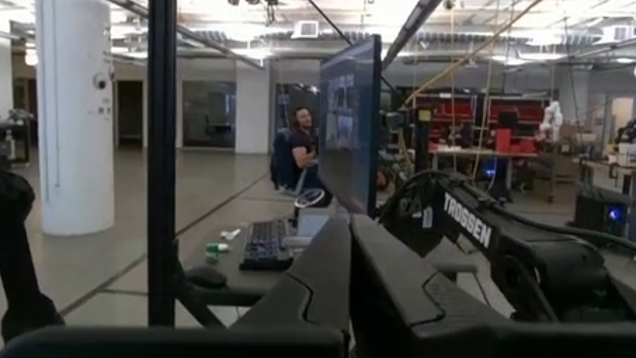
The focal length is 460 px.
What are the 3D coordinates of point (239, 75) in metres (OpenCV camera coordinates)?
(-0.969, -1.277, 5.513)

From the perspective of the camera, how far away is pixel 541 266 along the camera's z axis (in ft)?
1.22

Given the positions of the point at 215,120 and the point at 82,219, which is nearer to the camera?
the point at 82,219

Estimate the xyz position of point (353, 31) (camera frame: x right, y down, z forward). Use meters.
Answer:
(0.405, -1.720, 5.254)

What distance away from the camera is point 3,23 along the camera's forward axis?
5009 millimetres

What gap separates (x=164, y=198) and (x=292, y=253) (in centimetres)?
62.2

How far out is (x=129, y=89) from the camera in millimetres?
5328

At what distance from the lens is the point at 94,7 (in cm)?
381.7

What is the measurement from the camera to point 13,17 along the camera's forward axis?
5.03 metres

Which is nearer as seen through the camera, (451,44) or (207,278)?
(207,278)

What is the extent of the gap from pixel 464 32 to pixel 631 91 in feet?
6.58

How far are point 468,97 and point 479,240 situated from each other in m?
5.18

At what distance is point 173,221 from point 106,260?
3.38m

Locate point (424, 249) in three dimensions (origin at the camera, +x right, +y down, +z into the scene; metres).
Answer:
(0.145, 0.096, 0.633)

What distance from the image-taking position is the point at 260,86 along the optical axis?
5555 millimetres

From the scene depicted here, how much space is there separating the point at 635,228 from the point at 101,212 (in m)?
4.98

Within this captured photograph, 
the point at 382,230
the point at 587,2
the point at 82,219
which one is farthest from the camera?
the point at 587,2

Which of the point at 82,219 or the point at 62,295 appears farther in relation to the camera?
the point at 82,219

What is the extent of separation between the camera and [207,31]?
5.25m

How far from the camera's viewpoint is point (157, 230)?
73.7 cm

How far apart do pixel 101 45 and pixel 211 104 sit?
1770 mm

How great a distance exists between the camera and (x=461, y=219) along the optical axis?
0.50m

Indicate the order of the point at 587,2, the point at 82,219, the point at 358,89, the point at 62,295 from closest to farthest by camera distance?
the point at 358,89, the point at 62,295, the point at 82,219, the point at 587,2
